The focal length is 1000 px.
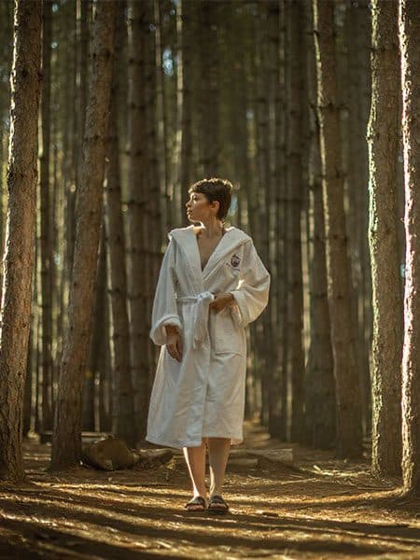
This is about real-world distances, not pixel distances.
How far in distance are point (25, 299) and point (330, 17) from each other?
5072 millimetres

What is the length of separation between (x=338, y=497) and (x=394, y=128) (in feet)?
10.0

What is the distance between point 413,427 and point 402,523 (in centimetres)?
75

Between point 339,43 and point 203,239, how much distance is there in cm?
1723

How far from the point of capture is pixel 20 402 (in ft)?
24.6

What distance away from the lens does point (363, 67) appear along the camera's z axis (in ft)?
58.9

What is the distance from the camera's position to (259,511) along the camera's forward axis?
643 cm

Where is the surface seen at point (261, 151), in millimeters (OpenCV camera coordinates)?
(986, -2443, 19047)

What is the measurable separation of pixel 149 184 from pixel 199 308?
9340mm

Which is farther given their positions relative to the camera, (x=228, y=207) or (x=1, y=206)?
(x=1, y=206)

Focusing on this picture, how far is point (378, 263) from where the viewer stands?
8086 mm

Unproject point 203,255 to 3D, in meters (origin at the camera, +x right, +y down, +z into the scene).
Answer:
(-0.05, -0.16, 6.66)

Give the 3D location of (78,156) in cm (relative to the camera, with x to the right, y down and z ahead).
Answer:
(-205, -193, 1564)

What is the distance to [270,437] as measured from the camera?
16.2 metres

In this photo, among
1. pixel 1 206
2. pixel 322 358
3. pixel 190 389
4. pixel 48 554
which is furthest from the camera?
pixel 1 206

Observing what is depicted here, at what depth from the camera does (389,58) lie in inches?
321

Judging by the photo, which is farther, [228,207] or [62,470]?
[62,470]

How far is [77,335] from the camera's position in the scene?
9133 millimetres

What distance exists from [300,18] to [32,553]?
11.8 metres

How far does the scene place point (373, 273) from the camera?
320 inches

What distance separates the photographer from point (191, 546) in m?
4.82

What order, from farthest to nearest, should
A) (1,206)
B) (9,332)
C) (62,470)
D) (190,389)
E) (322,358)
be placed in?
(1,206) → (322,358) → (62,470) → (9,332) → (190,389)
